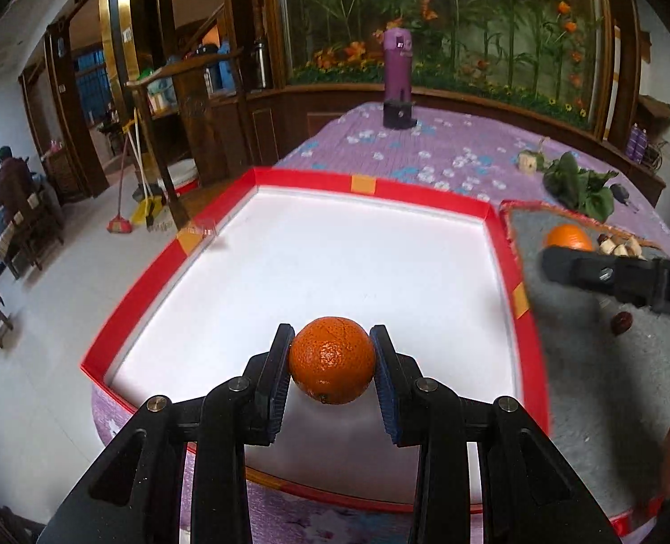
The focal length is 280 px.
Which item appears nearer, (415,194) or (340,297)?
(340,297)

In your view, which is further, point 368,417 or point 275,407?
point 368,417

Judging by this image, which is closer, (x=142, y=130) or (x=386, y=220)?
(x=386, y=220)

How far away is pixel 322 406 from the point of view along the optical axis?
13.5 centimetres

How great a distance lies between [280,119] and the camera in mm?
1348

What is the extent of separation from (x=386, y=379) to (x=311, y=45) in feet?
5.230

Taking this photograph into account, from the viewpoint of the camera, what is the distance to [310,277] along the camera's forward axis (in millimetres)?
203

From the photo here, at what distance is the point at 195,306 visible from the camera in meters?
0.179

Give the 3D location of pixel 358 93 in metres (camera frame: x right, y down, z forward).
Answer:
(0.121, -0.887, 1.163)

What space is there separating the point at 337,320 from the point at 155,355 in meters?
0.132

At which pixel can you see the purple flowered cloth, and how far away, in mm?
[424,146], 431 mm

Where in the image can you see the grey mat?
(603, 379)

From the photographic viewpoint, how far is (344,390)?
0.295 feet

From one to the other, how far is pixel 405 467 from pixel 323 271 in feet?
0.478

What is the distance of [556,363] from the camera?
138mm

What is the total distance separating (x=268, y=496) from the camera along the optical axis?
0.100 metres

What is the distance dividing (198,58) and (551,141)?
45.41 inches

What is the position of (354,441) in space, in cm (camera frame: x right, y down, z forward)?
(1.0, 8.7, 12.1)

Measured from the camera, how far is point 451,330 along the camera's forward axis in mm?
168

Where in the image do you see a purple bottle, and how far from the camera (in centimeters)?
(399, 79), 49.2 centimeters
